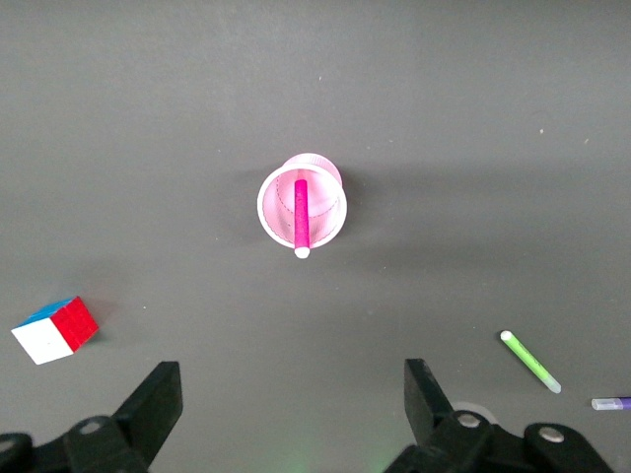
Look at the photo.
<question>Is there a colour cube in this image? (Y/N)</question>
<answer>Y</answer>
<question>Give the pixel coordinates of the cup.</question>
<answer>(325, 207)</answer>
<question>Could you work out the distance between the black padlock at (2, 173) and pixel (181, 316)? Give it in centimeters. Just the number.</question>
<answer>not found</answer>
